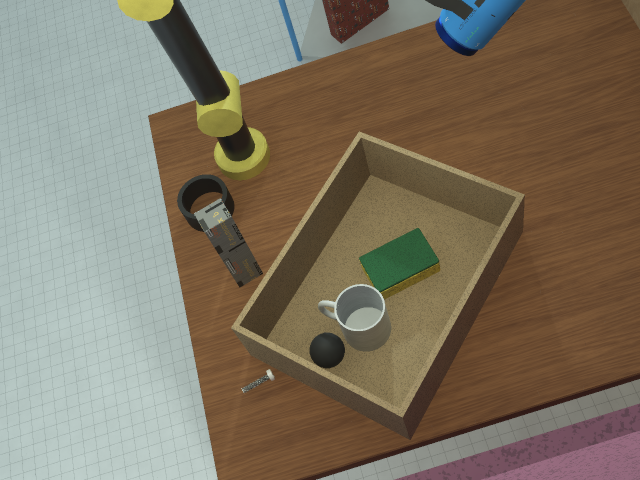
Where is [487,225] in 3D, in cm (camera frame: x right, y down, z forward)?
(28.4, -2.5, 142.5)

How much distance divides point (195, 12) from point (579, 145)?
1763 mm

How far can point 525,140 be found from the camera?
149.5cm

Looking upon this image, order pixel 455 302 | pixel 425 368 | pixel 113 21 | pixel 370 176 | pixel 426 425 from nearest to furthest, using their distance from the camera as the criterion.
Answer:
1. pixel 425 368
2. pixel 426 425
3. pixel 455 302
4. pixel 370 176
5. pixel 113 21

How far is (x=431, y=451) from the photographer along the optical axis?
2022mm

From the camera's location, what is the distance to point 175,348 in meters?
2.280

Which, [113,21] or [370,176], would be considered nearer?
[370,176]

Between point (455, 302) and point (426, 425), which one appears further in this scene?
point (455, 302)

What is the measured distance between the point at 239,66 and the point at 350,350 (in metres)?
1.573

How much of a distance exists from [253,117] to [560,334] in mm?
711

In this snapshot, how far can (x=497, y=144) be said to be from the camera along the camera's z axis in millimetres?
1501

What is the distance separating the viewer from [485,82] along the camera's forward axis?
61.83 inches

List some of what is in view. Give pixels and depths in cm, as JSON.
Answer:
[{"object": "ball", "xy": [327, 350], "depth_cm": 131.3}]

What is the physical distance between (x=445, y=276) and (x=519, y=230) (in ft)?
0.467

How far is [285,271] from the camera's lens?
1.362 m

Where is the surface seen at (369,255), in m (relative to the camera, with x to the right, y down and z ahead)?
(0.082, 0.026, 1.397)

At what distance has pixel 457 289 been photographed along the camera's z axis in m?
1.380

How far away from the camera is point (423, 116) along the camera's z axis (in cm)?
156.0
